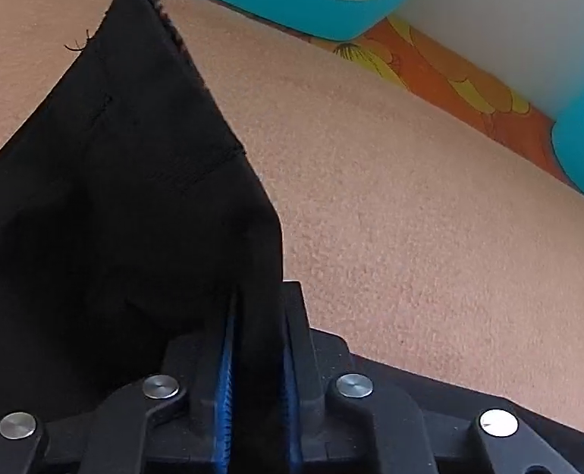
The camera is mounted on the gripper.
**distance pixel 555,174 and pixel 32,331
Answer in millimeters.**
That's roughly 385 millimeters.

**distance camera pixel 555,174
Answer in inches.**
Its depth is about 13.7 inches.

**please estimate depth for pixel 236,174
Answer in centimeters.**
The camera is 10.3 centimeters from pixel 236,174.

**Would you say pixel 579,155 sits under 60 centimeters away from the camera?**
yes

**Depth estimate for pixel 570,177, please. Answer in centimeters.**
35.9 centimeters or so.

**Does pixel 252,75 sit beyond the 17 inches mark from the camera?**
no

